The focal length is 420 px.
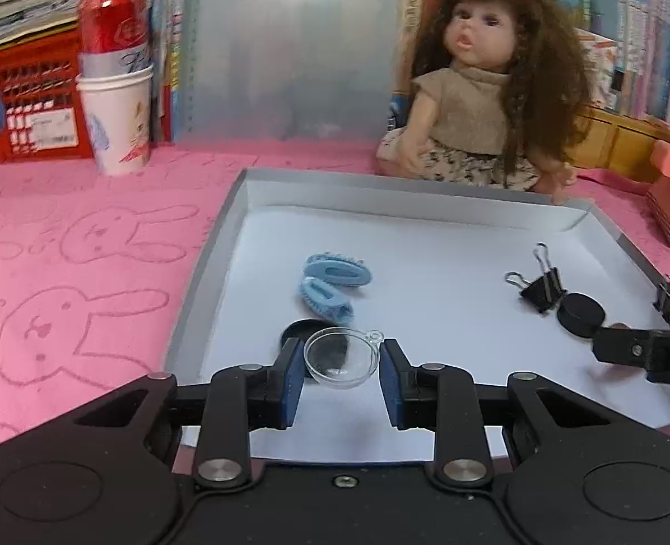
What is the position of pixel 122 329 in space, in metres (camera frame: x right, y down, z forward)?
(-0.115, 0.032, 0.204)

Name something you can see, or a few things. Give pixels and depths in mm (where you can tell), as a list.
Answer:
- flat black disc (299, 328)
- black binder clip (543, 286): 245 mm
- clear plastic half-sphere (342, 365)
- paper cup (115, 79): 300 mm
- doll (487, 84): 335 mm
- shallow white box lid (213, 264): 222 mm

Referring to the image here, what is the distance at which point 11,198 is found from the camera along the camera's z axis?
1.012 ft

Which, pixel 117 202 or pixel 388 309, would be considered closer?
pixel 388 309

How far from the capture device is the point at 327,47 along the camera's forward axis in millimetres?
387

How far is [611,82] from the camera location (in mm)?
417

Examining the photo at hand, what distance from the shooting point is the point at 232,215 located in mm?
270

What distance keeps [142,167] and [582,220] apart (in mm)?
418

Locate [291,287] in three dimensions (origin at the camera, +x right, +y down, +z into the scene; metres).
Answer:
(-0.025, 0.009, 0.245)

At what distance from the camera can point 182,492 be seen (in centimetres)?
5.5

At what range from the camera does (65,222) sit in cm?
28.3

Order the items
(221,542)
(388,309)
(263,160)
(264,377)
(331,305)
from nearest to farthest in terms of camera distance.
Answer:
(221,542)
(264,377)
(331,305)
(388,309)
(263,160)

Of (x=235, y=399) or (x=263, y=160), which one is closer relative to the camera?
(x=235, y=399)

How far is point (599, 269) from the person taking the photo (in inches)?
11.32

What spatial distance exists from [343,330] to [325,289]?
28mm

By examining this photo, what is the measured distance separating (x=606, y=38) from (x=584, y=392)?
45.9 cm

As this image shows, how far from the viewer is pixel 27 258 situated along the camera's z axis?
242 millimetres

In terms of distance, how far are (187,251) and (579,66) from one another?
0.356m
